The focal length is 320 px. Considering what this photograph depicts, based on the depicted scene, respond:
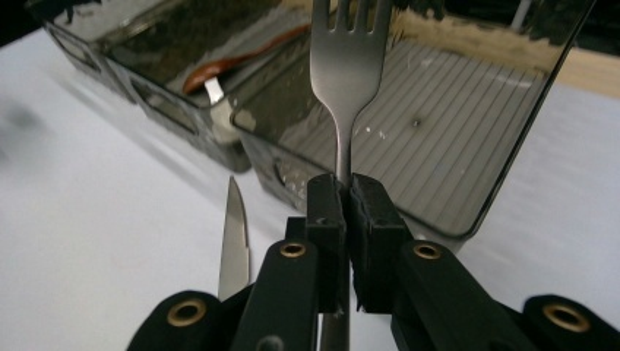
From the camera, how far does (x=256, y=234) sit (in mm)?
235

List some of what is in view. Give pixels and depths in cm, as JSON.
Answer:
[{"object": "slim silver metal fork", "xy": [345, 66], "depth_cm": 8.2}]

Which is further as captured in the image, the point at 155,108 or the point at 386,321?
the point at 155,108

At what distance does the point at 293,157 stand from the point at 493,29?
0.847 ft

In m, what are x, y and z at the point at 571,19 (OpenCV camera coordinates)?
(0.219, -0.130, 0.264)

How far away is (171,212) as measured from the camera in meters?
0.26

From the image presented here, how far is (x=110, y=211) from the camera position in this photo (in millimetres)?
267

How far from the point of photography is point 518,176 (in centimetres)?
23.7

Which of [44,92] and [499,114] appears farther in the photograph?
[44,92]

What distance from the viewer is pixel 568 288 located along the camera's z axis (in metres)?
0.19

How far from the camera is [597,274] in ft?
0.62

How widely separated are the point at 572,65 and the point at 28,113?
60.1cm

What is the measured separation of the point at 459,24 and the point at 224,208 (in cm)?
29.1

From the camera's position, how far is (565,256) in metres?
0.20

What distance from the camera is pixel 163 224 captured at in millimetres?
252

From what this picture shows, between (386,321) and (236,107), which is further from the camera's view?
(236,107)

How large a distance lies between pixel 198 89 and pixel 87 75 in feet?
0.57

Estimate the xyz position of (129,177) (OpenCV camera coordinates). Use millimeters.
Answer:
(-164, 2, 287)
